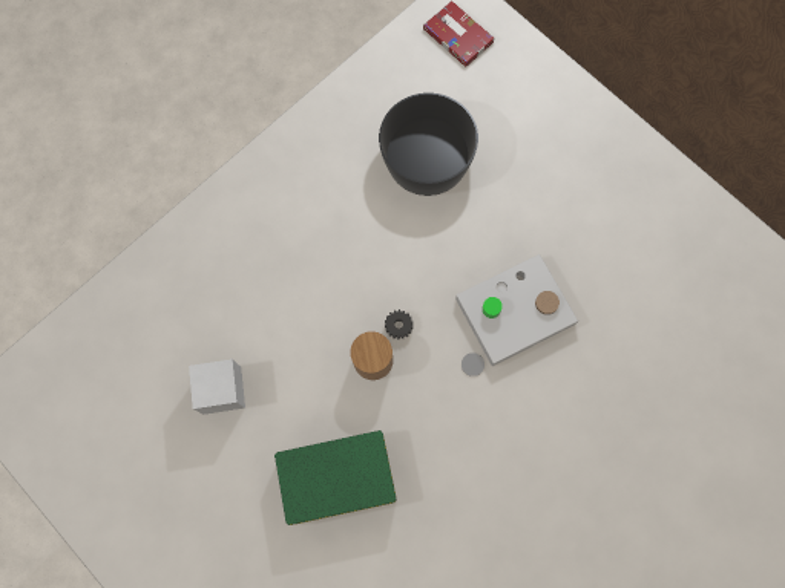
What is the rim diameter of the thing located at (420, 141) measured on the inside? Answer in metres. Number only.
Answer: 0.107
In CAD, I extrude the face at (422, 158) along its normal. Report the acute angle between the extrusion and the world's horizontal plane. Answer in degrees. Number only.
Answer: 90
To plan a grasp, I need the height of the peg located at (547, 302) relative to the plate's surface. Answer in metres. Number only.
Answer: 0.007
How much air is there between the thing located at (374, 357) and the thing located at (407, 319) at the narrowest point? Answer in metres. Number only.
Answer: 0.010
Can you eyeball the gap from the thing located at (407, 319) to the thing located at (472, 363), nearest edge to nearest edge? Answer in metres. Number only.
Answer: 0.063
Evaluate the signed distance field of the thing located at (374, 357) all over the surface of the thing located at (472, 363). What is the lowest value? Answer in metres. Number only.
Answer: 0.074
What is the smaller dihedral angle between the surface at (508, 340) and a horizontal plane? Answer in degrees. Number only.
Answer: 0
